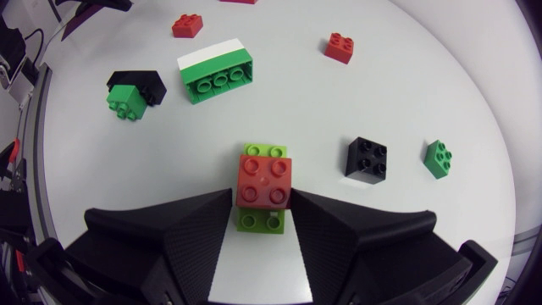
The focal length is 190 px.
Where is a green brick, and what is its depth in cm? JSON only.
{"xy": [127, 102], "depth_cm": 13.8}
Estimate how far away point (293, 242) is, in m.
0.131
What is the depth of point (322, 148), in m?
0.162
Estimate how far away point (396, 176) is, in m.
0.155
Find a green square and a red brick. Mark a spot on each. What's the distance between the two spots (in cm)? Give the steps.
Green square: at (252, 149), depth ~ 13.9 cm
Red brick: at (264, 179), depth ~ 14.1 cm
Offset in the image plane ~ 2.4 cm
Depth offset = 14.1 - 13.9 = 0.2 cm
Straight-line distance = sqrt(offset in the image plane**2 + depth offset**2) = sqrt(2.4**2 + 0.2**2) = 2.4 cm
